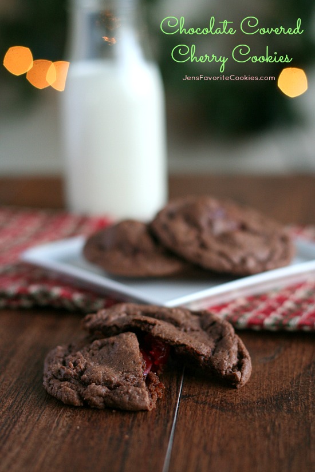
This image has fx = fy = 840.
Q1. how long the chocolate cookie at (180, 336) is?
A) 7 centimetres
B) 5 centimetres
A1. A)

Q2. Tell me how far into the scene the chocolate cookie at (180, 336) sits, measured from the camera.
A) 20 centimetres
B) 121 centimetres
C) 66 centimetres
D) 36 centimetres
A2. D)

